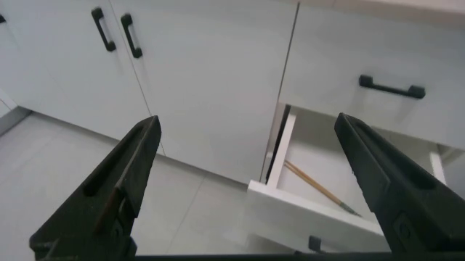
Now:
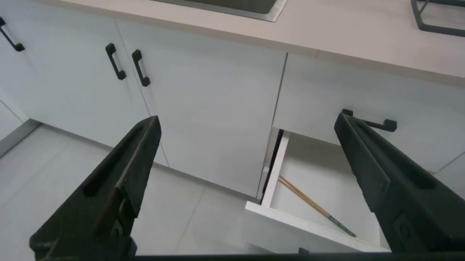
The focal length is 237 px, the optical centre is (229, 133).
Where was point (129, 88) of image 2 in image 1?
[120, 63]
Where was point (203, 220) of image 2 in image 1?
[202, 212]
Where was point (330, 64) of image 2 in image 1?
[348, 16]
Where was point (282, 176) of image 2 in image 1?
[288, 160]
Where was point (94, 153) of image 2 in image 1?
[86, 142]
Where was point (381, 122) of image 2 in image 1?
[406, 89]
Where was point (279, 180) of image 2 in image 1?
[284, 165]
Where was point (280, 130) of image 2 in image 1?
[287, 106]
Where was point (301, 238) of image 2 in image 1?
[313, 223]
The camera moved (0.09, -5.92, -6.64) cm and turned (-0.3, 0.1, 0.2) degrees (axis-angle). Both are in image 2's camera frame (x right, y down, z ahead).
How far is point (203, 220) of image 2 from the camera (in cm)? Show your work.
Same point in image 1: (202, 212)
Lens distortion: small
Without the rotation = (202, 212) rotated by (0.3, -0.1, -0.2) degrees = (202, 211)
Disparity in y = 211 − 220 = -9 px, too small to triangulate
Depth ≈ 97.5 cm
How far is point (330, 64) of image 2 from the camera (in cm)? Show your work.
Same point in image 1: (348, 16)
Lens distortion: small
Without the rotation = (348, 16) rotated by (0.3, -0.1, -0.2) degrees = (347, 14)
Disparity in y = 14 − 64 = -50 px
Pixels from centre = 14 − 133 = -119 px
Depth = (focal length × move down − pixels from centre × move ahead) / disparity = (237 × (-5.92) − (-119) × (-6.64)) / (-50) = (-1403.04 − 790.16) / (-50) = -2193.2 / (-50) = 43.9 cm
